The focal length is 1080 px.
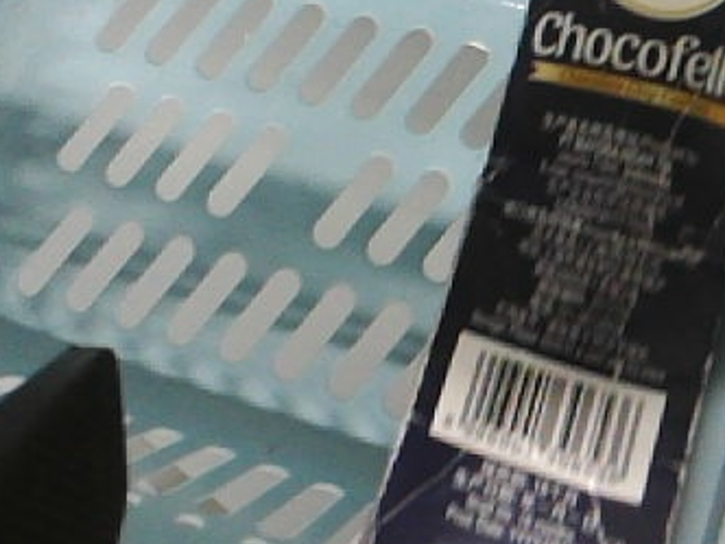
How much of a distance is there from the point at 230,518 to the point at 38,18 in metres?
0.183

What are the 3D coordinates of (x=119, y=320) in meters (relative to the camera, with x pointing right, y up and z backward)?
(-0.076, -0.014, -0.350)

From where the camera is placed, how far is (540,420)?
15.3 centimetres

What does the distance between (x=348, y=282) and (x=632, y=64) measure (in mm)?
188

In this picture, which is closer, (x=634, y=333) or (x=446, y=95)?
(x=634, y=333)

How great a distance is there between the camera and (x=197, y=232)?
344 millimetres

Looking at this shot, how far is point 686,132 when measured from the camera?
0.149 metres

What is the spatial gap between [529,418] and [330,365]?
18.1 centimetres

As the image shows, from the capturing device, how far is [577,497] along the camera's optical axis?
153 millimetres

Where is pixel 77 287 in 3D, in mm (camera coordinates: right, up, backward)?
(-89, -4, -354)

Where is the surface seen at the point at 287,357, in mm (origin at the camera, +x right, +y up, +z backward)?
(-22, -25, -335)

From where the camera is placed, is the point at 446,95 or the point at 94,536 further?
the point at 446,95

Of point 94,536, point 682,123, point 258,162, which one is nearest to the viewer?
point 94,536

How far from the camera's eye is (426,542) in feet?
0.520

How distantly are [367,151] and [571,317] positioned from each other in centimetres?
18.4

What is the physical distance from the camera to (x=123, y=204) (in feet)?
1.150

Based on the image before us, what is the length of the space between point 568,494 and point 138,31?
0.809 ft

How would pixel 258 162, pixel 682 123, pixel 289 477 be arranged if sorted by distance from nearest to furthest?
pixel 682 123 < pixel 289 477 < pixel 258 162

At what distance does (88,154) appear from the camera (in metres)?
0.354

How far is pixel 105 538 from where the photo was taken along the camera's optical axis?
0.113 meters

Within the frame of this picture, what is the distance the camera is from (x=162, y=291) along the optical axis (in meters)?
0.346

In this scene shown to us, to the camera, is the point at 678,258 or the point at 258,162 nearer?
the point at 678,258

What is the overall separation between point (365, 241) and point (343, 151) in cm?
2.8
